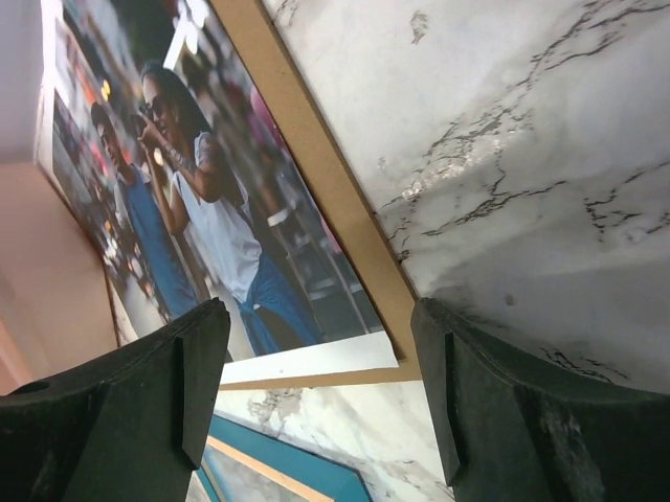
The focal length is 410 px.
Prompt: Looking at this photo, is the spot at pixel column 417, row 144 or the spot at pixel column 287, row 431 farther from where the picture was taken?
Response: The spot at pixel column 287, row 431

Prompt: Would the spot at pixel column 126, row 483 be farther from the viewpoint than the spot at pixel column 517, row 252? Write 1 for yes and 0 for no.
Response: 0

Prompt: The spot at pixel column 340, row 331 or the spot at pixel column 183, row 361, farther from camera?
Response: The spot at pixel column 340, row 331

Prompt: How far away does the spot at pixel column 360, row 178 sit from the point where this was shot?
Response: 150mm

